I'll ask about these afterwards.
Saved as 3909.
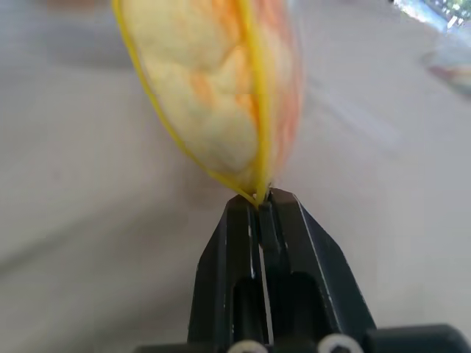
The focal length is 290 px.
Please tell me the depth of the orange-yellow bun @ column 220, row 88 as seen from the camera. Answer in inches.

2.7

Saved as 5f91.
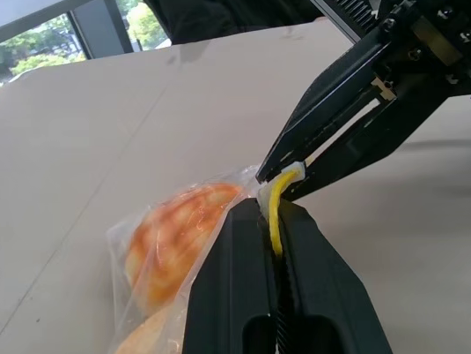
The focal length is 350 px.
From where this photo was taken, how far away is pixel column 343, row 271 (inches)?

2.6

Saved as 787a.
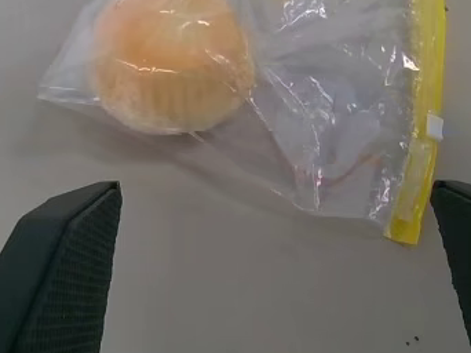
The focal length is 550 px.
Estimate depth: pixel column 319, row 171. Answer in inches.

7.2

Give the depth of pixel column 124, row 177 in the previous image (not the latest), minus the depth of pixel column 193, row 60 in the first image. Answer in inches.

9.3

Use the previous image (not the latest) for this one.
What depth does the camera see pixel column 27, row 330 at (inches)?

7.8

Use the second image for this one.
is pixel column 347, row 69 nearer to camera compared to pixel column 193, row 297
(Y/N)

N

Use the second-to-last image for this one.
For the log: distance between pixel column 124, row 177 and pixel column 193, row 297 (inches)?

10.1

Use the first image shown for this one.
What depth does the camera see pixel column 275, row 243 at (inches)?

2.7

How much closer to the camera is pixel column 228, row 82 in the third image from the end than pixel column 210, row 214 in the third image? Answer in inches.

4.4

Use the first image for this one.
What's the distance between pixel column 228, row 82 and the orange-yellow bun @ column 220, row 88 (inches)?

0.1

